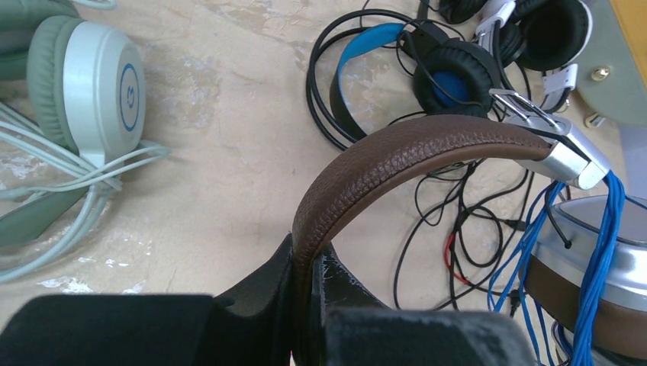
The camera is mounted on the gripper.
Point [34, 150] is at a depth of 0.212 meters.
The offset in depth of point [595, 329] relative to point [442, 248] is -0.280 meters.
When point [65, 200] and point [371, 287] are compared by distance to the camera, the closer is point [65, 200].
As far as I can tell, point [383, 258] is 0.379 meters from the camera.
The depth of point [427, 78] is 0.396 meters.
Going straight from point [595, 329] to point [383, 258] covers 0.252 meters.
